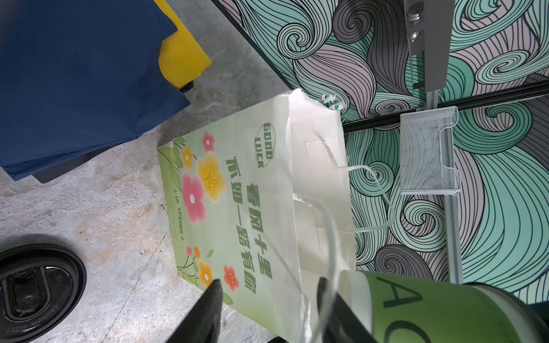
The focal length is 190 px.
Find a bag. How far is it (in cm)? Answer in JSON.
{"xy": [248, 237], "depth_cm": 18.7}
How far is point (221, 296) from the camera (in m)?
0.090
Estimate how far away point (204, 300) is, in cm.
7.5
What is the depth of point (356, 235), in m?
0.799
